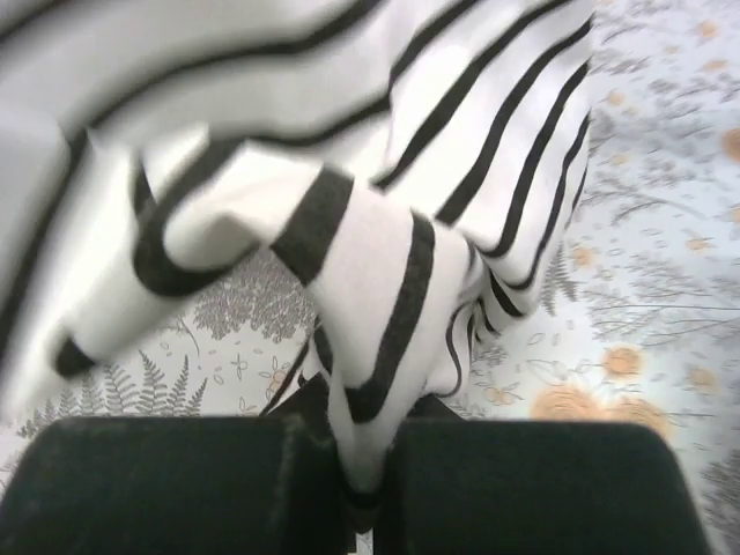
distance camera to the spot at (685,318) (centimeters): 29.9
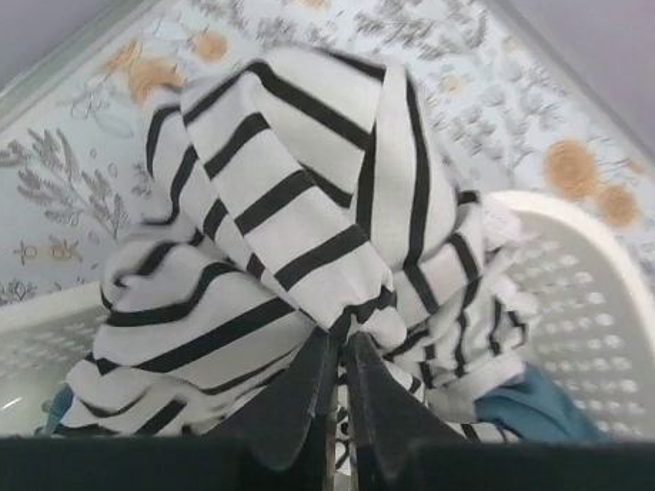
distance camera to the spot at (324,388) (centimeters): 9.8
